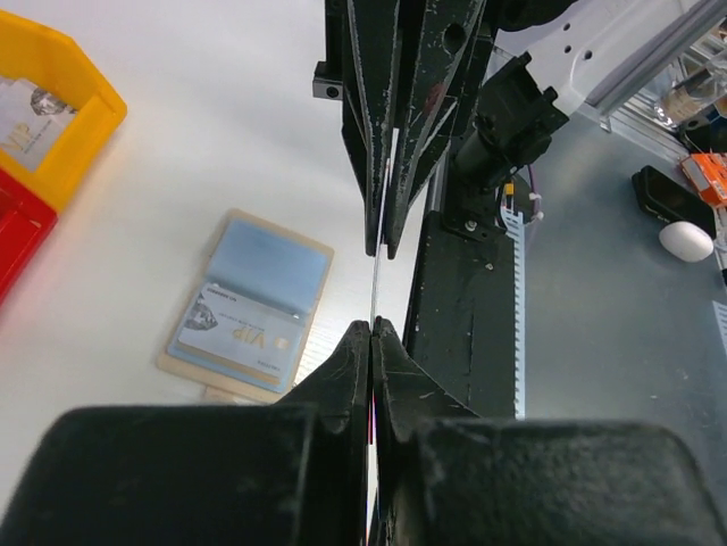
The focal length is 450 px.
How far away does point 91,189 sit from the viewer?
14.48 inches

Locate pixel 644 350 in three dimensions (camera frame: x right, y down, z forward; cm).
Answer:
(34.5, 9.6, 55.0)

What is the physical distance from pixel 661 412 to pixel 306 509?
0.607m

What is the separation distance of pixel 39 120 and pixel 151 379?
0.229 m

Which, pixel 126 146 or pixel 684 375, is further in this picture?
pixel 684 375

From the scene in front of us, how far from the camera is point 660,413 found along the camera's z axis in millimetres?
513

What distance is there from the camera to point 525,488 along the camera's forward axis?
30 mm

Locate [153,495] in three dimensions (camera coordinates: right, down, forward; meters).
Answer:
(-0.015, 0.015, 0.030)

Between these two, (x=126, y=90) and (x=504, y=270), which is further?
(x=504, y=270)

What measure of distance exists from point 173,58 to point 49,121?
0.156 meters

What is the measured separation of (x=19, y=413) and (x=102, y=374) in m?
0.050

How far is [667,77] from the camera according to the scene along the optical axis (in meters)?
0.933

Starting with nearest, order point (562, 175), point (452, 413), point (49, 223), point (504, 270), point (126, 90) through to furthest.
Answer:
point (452, 413) → point (49, 223) → point (126, 90) → point (504, 270) → point (562, 175)

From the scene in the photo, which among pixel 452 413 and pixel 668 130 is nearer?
pixel 452 413

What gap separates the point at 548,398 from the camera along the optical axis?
1.506 ft

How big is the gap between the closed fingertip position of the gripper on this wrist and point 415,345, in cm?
28.4

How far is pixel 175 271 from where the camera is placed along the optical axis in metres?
0.366

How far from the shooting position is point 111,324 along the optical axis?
330 millimetres

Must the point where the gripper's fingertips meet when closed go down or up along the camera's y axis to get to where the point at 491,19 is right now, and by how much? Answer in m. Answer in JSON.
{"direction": "up", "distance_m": 0.126}

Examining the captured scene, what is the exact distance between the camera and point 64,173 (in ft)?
1.069

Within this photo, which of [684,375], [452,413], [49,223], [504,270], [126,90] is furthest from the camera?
[684,375]

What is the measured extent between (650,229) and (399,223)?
2.174 feet

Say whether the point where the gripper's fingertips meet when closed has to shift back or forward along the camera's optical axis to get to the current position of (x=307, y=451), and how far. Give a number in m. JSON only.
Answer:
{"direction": "back", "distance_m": 0.113}

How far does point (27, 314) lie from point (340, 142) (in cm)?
33.5

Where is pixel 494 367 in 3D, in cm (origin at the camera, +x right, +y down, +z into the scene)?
(12.7, 9.5, 44.8)

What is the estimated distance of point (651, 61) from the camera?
71.6 cm

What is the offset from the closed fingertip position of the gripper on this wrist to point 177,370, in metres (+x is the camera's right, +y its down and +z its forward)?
(-0.145, 0.053, 0.183)
